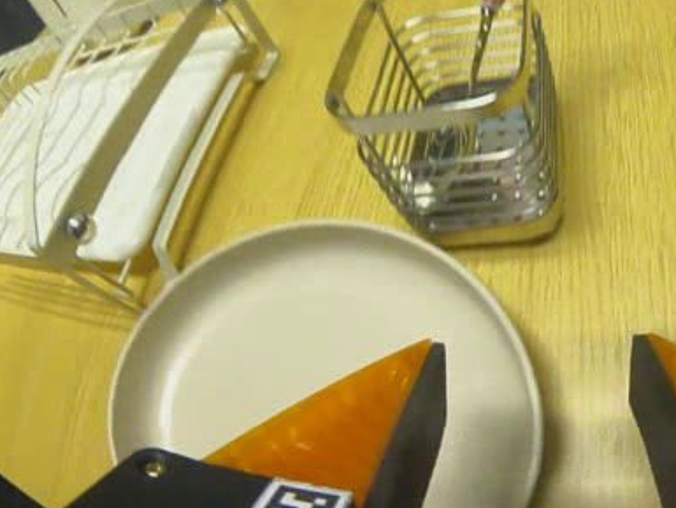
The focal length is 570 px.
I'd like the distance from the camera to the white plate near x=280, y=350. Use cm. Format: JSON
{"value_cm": 28.1}
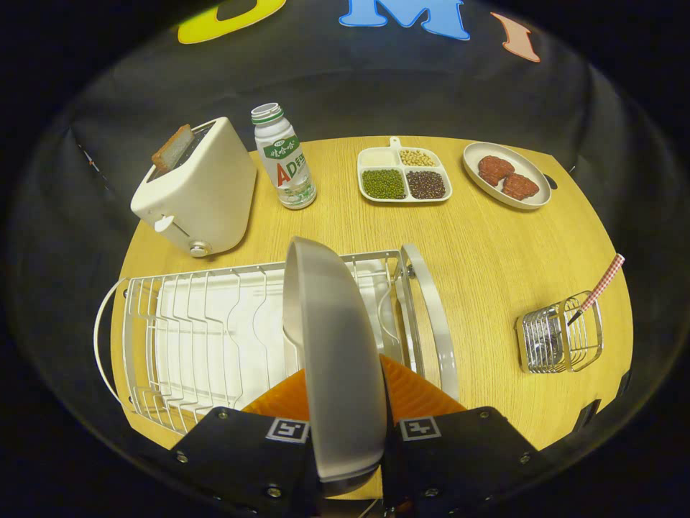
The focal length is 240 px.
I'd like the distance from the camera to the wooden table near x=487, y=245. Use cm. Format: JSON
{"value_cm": 31.2}
